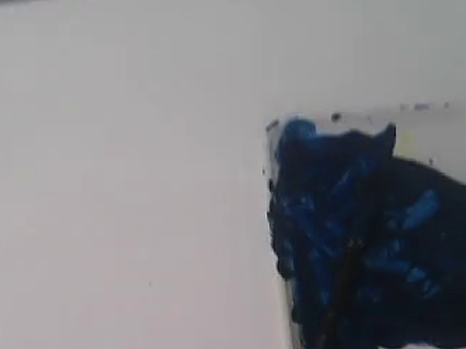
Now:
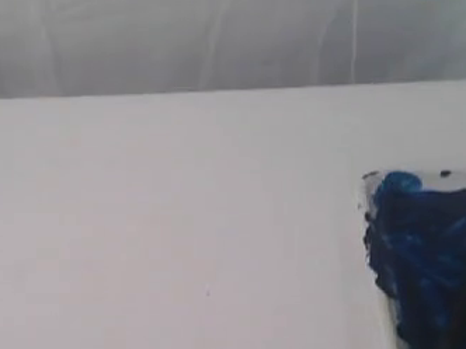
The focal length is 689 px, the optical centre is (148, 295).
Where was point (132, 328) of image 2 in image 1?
[94, 333]
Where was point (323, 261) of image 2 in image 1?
[236, 238]
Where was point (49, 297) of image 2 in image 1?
[22, 306]
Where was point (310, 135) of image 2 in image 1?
[219, 62]
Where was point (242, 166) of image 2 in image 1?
[160, 116]
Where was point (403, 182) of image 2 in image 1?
[301, 129]
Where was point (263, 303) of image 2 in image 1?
[191, 293]
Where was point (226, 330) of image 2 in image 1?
[166, 325]
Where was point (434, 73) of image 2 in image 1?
out of view
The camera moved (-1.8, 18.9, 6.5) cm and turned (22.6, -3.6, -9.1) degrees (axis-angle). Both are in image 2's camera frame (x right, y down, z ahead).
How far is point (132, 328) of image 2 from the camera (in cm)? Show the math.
Same point in image 1: (94, 333)
Lens distortion: small
Without the rotation = (94, 333) rotated by (-22.6, 3.6, 9.1) degrees = (105, 619)
Disparity in y = 619 - 328 = 291 px
Pixels from centre = 619 - 295 = 324 px
Depth = (focal length * move down - pixels from centre * move ahead) / disparity = (689 * 18.9 - 324 * 6.5) / 291 = (13022.1 - 2106) / 291 = 10916.1 / 291 = 37.5 cm
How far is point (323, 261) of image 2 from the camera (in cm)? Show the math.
Same point in image 1: (236, 238)
Lens distortion: small
Without the rotation = (236, 238) rotated by (-22.6, 3.6, 9.1) degrees = (272, 537)
Disparity in y = 537 - 261 = 276 px
Pixels from centre = 537 - 295 = 242 px
Depth = (focal length * move down - pixels from centre * move ahead) / disparity = (689 * 18.9 - 242 * 6.5) / 276 = (13022.1 - 1573) / 276 = 11449.1 / 276 = 41.5 cm
